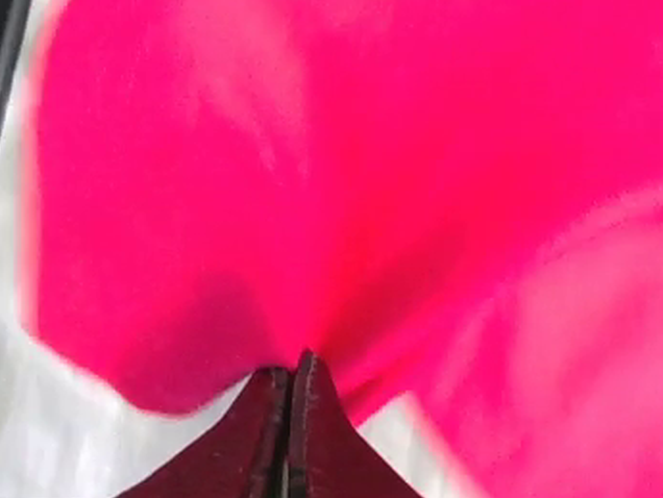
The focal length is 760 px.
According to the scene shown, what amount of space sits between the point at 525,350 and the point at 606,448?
44 mm

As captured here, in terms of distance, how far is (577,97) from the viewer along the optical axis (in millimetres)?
185

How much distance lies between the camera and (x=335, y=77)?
0.589 ft

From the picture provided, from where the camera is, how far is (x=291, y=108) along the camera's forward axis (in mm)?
181

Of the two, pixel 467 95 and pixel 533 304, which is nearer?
pixel 467 95

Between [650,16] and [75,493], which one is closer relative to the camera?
[650,16]

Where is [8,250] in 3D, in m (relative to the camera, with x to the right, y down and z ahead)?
(-0.086, 0.001, 0.199)

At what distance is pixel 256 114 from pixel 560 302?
9.5 centimetres

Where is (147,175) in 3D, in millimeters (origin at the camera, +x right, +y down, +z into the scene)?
(-46, -18, 189)

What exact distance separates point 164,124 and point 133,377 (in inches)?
2.92

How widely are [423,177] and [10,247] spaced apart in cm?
11.0

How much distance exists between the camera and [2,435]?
0.733 ft

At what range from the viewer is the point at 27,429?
0.732 ft

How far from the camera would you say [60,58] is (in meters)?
0.18

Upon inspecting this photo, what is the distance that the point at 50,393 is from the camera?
21.8cm

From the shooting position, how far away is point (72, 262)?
0.655 ft

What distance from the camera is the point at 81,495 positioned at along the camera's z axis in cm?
23.5

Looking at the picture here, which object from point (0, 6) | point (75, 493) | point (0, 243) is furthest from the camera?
point (75, 493)

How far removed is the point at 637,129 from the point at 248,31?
0.10 meters

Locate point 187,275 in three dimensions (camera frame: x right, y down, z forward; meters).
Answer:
(-0.038, 0.007, 0.197)

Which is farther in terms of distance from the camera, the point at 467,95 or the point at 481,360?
the point at 481,360

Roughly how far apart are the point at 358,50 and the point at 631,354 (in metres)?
0.11

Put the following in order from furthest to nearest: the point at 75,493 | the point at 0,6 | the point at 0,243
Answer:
the point at 75,493, the point at 0,243, the point at 0,6
